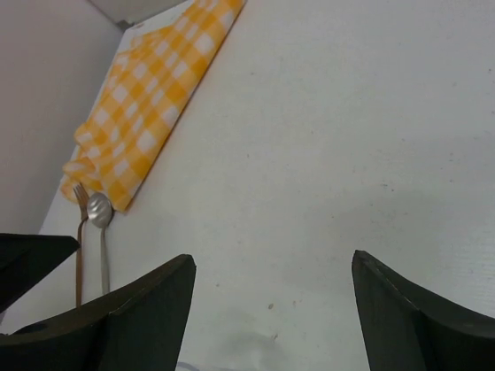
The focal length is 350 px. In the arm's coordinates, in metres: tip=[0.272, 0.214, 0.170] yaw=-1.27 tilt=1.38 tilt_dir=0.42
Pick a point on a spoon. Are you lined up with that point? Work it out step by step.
Spoon: pixel (99, 207)
Going straight down, the gripper lands at: (382, 317)
Error right in the picture ≈ -0.379 m
Error up in the picture ≈ 0.189 m
Picture right, in the arm's axes = (cos(yaw), sin(yaw)) = (cos(-1.27), sin(-1.27)) = (0.296, -0.955)
Picture up, in the arm's axes = (-sin(yaw), cos(yaw)) = (0.955, 0.296)
Move = error right · picture right + error up · picture up = -0.379 · (0.296, -0.955) + 0.189 · (0.955, 0.296) = (0.068, 0.418) m
Goal = tip + move = (0.272, 0.214) + (0.068, 0.418) = (0.340, 0.632) m
Length of the move = √(0.068² + 0.418²) = 0.423 m
Lined up (within 0.02 m)? 0.423 ≥ 0.02, so no
